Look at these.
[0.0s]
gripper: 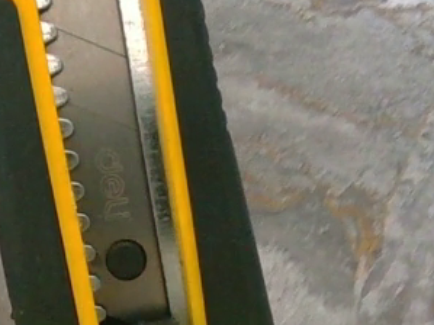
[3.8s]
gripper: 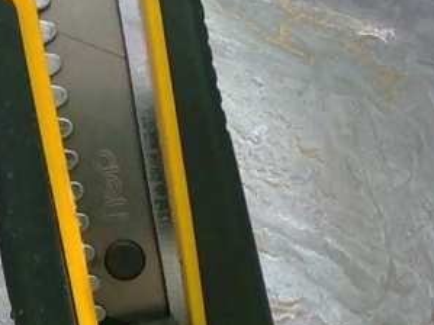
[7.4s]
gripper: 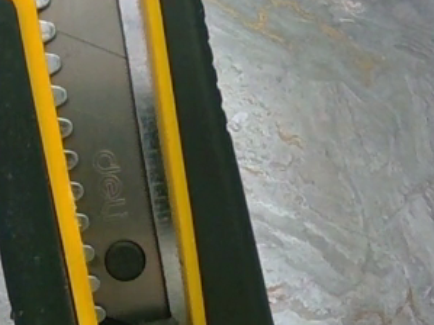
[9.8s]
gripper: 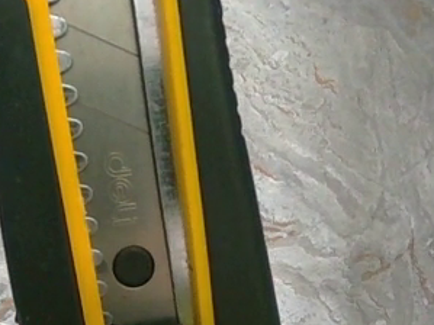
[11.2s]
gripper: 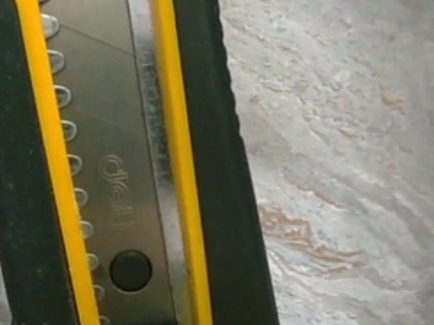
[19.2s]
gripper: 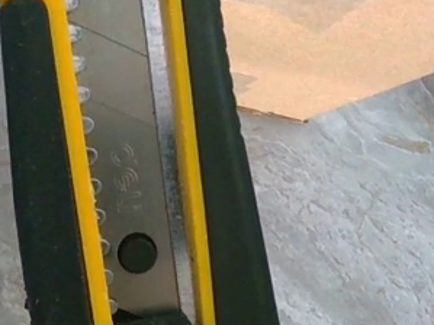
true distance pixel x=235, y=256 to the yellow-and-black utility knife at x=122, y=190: 1.9 centimetres
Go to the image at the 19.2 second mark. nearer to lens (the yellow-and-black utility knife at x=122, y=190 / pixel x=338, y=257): The yellow-and-black utility knife at x=122, y=190
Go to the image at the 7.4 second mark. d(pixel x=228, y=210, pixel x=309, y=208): 18.0 centimetres
